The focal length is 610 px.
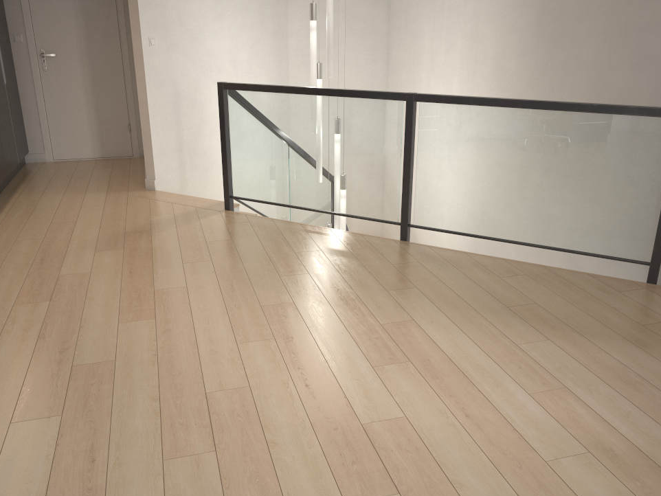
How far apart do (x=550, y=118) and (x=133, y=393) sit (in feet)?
8.91

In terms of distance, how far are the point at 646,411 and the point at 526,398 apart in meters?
0.45

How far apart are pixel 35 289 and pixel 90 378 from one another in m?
1.13

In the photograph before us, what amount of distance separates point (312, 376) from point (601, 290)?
185 cm

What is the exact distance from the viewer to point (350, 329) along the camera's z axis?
9.84ft

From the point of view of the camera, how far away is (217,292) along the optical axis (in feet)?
11.2

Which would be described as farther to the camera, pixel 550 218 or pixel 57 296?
pixel 550 218

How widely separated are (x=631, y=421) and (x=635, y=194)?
1.63m

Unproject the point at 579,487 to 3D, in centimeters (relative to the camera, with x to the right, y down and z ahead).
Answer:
(81, 78, 197)

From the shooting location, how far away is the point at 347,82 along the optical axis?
731 centimetres

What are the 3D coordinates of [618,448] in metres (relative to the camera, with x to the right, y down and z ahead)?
(1.02, 0.71, 2.15)

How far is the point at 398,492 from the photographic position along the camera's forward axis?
76.5 inches

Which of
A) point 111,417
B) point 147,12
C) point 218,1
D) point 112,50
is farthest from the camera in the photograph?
point 112,50

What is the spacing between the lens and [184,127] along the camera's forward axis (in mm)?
5713

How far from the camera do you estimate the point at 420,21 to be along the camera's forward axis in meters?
6.41

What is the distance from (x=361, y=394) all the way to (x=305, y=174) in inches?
92.7

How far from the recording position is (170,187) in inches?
223

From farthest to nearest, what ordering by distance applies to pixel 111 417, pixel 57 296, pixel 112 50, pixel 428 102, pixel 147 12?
pixel 112 50 → pixel 147 12 → pixel 428 102 → pixel 57 296 → pixel 111 417

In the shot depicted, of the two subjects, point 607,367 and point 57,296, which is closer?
point 607,367

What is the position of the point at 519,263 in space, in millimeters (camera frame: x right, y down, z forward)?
(1199, 98, 3847)

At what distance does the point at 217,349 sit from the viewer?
2.81 meters

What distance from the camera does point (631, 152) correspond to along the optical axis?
3413 millimetres
